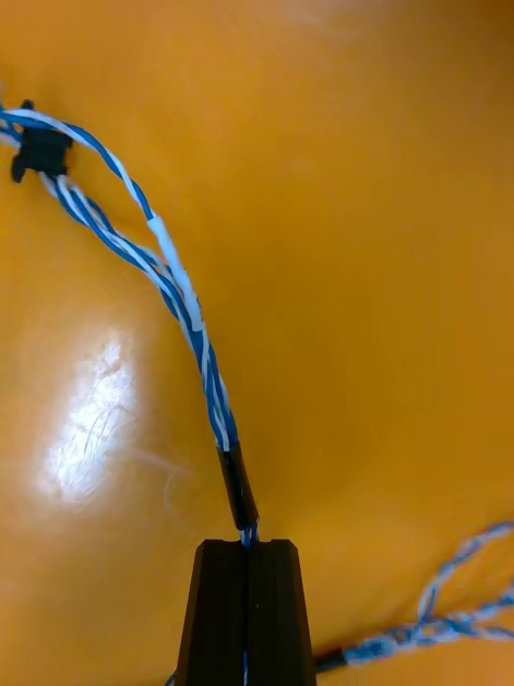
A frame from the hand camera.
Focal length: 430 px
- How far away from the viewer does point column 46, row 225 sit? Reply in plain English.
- Point column 46, row 225 sits about 0.10 meters away.
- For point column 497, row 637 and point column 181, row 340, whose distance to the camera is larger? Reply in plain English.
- Point column 497, row 637, I'd say.
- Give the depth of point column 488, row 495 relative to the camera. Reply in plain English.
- Close to 0.12 meters.
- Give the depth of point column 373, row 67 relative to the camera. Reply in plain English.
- That's 0.09 meters.
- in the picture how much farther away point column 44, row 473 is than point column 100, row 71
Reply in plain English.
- Estimated 0.03 meters.
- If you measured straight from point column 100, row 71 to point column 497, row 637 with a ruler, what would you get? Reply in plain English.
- About 0.19 meters.
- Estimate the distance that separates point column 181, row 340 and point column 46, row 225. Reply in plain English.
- roughly 0.04 meters
